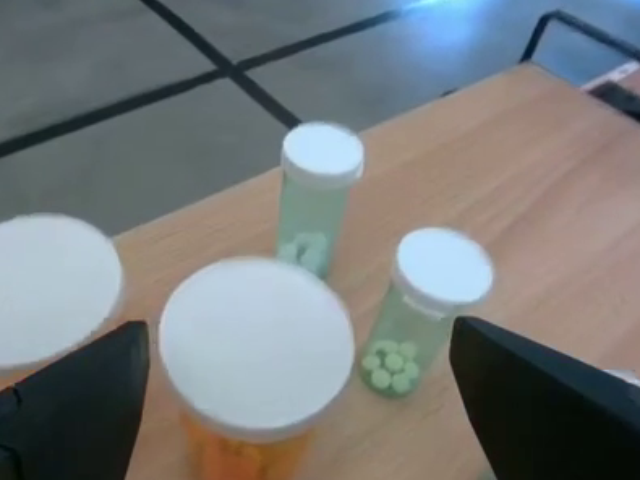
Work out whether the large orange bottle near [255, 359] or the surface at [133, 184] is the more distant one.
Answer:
the surface at [133, 184]
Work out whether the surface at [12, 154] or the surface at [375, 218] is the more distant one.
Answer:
the surface at [12, 154]
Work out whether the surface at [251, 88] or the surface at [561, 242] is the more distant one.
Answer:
the surface at [251, 88]
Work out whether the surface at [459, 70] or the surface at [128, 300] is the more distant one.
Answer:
the surface at [459, 70]
